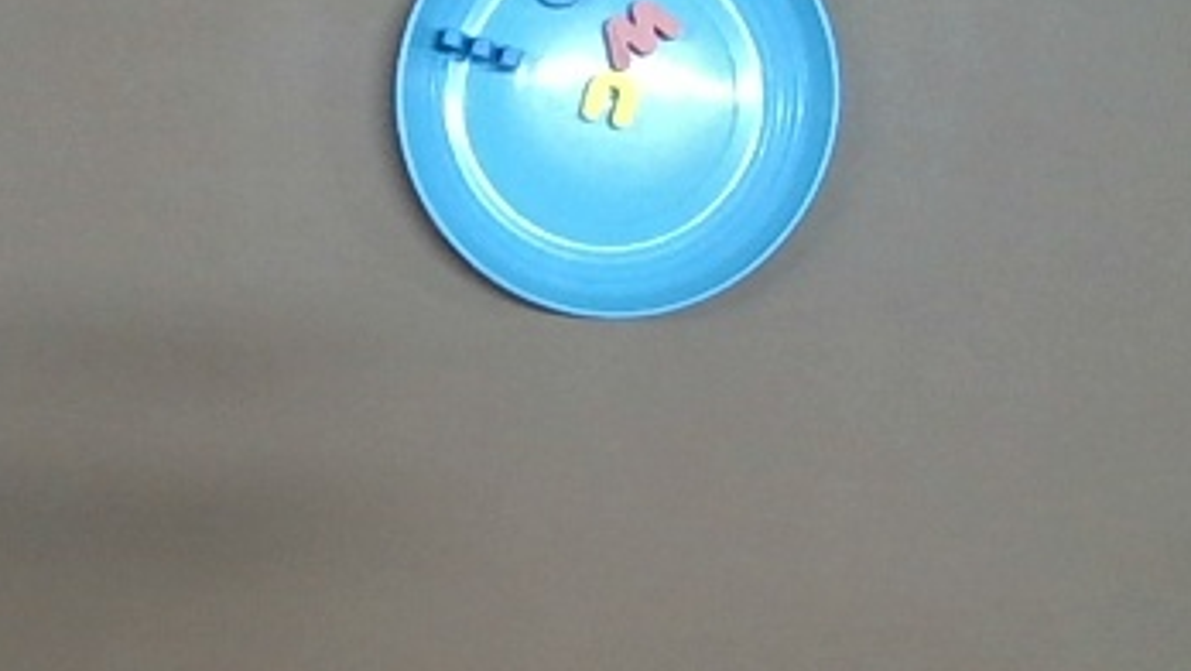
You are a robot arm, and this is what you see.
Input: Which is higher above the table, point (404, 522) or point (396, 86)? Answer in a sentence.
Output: Point (396, 86) is higher.
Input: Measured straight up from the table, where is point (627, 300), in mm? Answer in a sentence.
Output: Its height is 18 mm.
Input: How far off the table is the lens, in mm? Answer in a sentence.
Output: It's 612 mm up.
